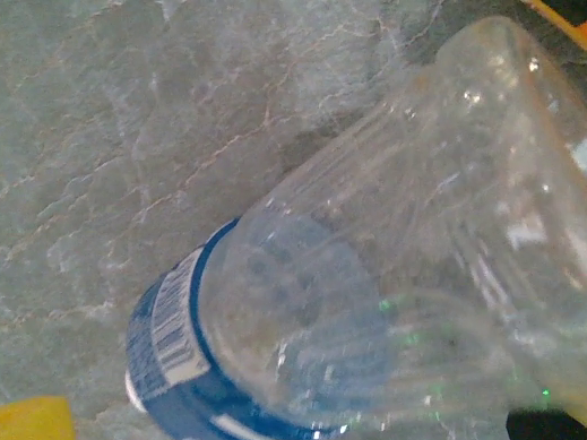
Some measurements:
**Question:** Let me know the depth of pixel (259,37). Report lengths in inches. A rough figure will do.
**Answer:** 5in

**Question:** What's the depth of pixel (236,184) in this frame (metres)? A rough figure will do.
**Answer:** 0.15m

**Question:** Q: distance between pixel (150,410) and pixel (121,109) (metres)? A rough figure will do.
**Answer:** 0.10m

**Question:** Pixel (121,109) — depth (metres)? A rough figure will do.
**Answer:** 0.15m

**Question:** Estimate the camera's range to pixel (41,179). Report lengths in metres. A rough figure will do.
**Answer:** 0.18m

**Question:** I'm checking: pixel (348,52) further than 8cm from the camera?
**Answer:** yes

